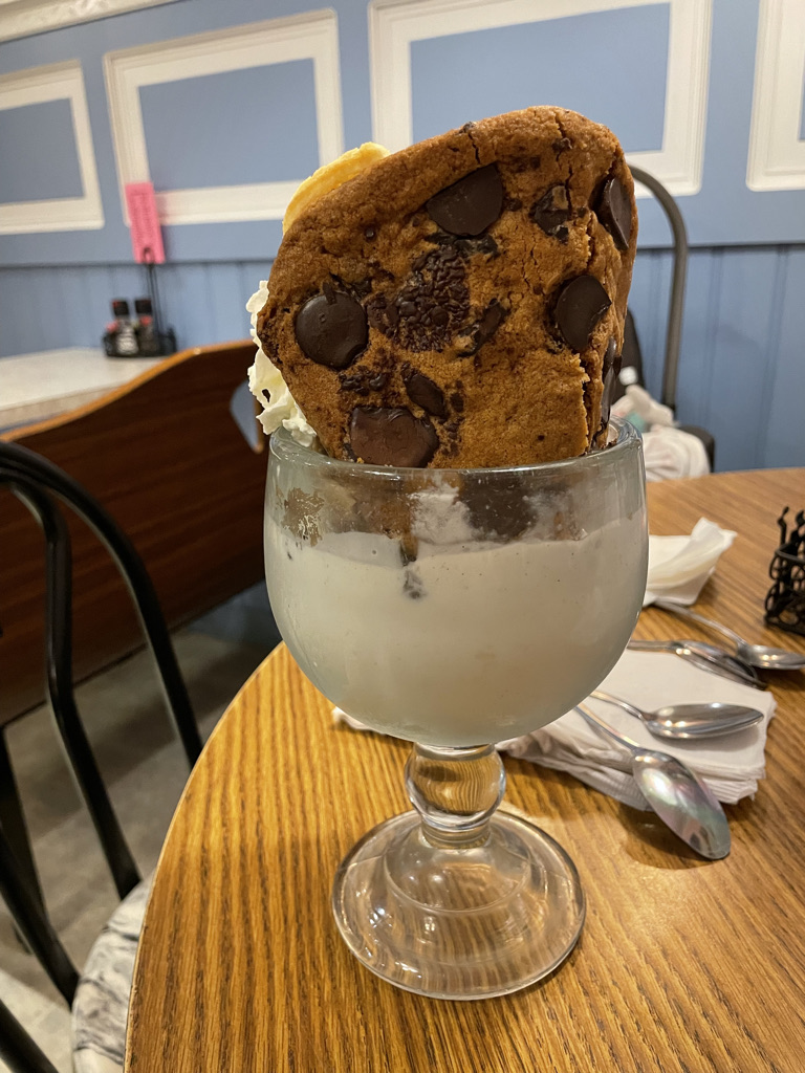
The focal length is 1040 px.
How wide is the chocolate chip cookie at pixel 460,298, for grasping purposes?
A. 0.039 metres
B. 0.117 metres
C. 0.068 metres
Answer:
B. 0.117 metres
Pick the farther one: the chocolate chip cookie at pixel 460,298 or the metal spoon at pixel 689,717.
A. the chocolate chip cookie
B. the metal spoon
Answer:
B. the metal spoon
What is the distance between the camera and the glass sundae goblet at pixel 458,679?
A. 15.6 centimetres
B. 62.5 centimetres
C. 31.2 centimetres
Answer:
C. 31.2 centimetres
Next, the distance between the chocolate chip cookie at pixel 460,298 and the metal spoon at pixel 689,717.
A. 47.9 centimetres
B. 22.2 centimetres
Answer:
B. 22.2 centimetres
